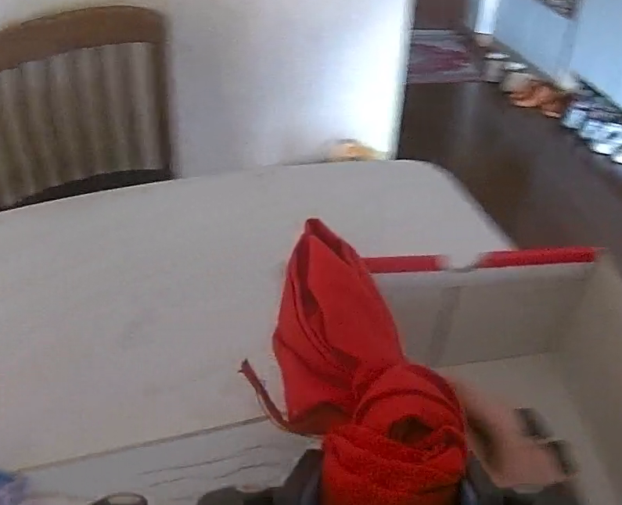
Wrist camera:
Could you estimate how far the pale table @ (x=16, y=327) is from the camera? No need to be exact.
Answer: Estimated at 40 centimeters.
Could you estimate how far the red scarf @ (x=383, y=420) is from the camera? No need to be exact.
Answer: Estimated at 12 centimeters.
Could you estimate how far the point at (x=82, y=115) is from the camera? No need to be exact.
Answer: Estimated at 102 centimeters.
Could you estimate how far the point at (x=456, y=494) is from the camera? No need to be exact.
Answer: Estimated at 11 centimeters.
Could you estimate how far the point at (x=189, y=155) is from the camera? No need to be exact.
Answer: Estimated at 124 centimeters.
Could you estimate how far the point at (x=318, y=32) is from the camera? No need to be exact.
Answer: Estimated at 114 centimeters.
